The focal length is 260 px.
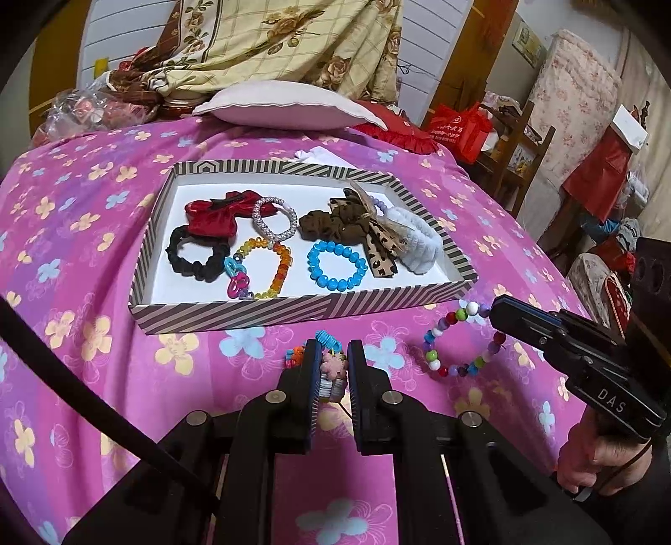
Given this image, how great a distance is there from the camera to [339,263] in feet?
0.867

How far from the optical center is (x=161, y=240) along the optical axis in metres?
0.211

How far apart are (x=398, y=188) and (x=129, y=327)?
1.270 feet

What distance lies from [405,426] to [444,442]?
0.051ft

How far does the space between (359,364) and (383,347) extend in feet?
0.393

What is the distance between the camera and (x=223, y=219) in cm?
23.0

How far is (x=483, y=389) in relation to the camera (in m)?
0.205

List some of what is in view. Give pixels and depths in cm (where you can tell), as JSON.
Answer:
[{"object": "flowered pink bedspread", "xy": [84, 336]}, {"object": "blue bead bracelet", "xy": [336, 266]}, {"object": "striped tray", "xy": [269, 312], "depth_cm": 17.8}, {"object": "colourful charm bracelet", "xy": [334, 365]}, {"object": "multicoloured bead bracelet", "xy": [457, 344]}, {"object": "pink pillow", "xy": [289, 105], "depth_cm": 41.1}]

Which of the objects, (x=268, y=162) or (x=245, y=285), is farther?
(x=268, y=162)

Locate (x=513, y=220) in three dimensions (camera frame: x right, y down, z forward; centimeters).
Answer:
(52.6, -18.0, 61.5)

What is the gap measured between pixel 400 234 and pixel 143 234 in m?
0.275

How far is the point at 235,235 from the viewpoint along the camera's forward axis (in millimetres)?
249

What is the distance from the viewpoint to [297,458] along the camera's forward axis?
0.442 ft

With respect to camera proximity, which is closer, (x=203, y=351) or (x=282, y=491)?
(x=282, y=491)

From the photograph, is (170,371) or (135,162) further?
(135,162)

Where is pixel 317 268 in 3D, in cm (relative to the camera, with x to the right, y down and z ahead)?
(-1.7, -1.3, 24.1)

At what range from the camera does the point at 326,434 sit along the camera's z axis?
0.495ft

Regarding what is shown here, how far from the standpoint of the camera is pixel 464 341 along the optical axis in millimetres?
243
